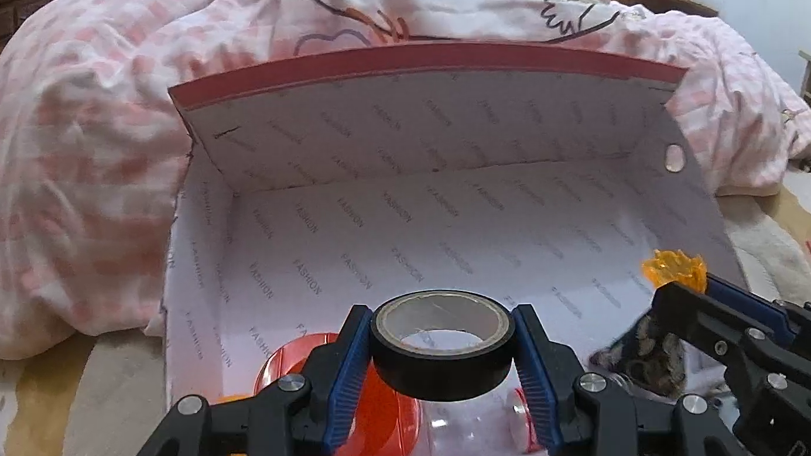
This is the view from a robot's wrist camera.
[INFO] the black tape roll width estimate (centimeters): 4.3
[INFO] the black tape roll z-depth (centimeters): 9.5
